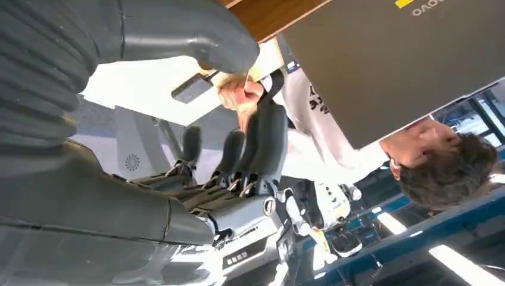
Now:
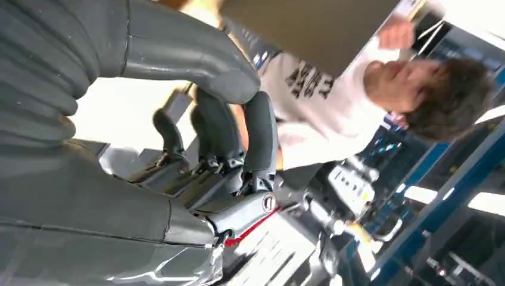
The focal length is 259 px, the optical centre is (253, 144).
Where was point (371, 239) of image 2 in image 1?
[328, 250]
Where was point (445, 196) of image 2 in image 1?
[413, 234]
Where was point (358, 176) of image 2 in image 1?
[342, 190]
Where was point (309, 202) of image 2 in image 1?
[288, 196]
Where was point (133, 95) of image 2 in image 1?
[155, 70]
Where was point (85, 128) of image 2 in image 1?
[96, 89]
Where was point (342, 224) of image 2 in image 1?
[308, 228]
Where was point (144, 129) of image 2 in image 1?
[155, 100]
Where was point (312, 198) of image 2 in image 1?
[293, 194]
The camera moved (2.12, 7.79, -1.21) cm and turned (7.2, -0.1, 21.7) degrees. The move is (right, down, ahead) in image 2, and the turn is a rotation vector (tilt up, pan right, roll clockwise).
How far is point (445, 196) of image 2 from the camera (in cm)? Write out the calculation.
In image 1: (413, 234)
Lens distortion: small
Without the rotation = (413, 234) rotated by (-7.2, 0.1, -21.7) degrees = (449, 202)
Parallax in y = 202 - 196 = 6 px, too small to triangulate
Depth by eye ≈ 342.2 cm
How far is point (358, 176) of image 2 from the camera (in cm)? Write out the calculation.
In image 1: (342, 190)
Lens distortion: small
Without the rotation = (342, 190) rotated by (-7.2, 0.1, -21.7) degrees = (362, 186)
Parallax in y = 186 - 176 = 10 px
Pixels from centre = 186 - 144 = 42 px
Depth = (focal length × move down - pixels from centre × move ahead) / parallax = (259 × 7.79 - 42 × (-1.21)) / 10 = (2017.61 - (-50.82)) / 10 = 2068.43 / 10 = 206.8 cm
